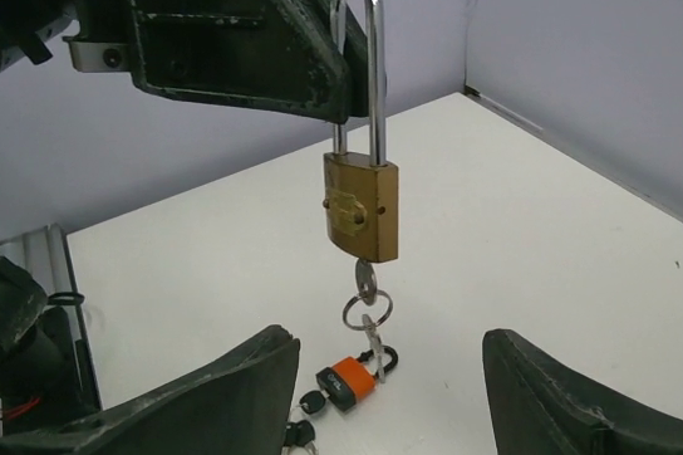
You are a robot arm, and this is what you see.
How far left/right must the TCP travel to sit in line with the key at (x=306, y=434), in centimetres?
Should be 8.2cm left.

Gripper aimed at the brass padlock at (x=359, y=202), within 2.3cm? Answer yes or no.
No

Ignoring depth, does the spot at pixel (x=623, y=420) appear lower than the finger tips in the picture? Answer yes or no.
Yes.

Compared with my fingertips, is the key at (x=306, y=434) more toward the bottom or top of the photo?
The key at (x=306, y=434) is nearer the bottom of the photo than the fingertips.

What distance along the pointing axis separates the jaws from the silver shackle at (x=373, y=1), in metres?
The silver shackle at (x=373, y=1): 0.051m.

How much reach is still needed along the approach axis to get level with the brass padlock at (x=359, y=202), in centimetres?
1.9cm in the pointing direction.

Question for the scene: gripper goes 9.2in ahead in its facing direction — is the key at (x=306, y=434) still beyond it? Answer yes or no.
No

